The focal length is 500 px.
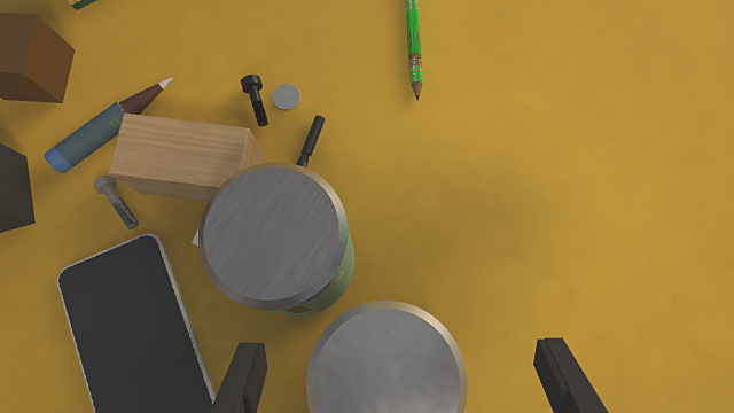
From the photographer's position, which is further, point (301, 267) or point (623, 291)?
point (623, 291)

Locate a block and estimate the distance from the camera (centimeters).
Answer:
(180, 156), 31.6 centimeters

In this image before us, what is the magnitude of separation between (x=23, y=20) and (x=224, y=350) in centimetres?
26.8

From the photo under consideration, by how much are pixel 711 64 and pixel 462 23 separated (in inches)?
7.60

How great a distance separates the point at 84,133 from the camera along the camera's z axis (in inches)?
13.87

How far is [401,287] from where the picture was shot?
0.343m

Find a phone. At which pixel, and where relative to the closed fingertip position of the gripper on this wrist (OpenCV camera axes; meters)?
(134,332), offset (-0.165, 0.034, 0.161)

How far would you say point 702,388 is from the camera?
1.066 feet

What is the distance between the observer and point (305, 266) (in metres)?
0.236

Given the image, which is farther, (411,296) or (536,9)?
(536,9)

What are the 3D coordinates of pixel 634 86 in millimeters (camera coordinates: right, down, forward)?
(204, -91, 378)

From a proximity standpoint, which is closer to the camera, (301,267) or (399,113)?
(301,267)

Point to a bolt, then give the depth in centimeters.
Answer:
[254,90], 36.7 centimeters

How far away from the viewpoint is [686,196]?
35.7cm

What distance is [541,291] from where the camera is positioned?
1.119 feet

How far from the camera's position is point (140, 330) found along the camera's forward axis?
329 mm

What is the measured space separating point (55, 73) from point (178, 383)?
0.244 m

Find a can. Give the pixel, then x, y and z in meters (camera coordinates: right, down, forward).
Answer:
(387, 364), at (0.009, 0.072, 0.225)

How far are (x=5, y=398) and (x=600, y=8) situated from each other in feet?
1.690

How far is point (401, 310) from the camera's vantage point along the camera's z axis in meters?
0.231

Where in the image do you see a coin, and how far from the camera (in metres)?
(286, 96), 0.376 metres

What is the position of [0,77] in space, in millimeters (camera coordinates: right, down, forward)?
(-253, -89, 343)
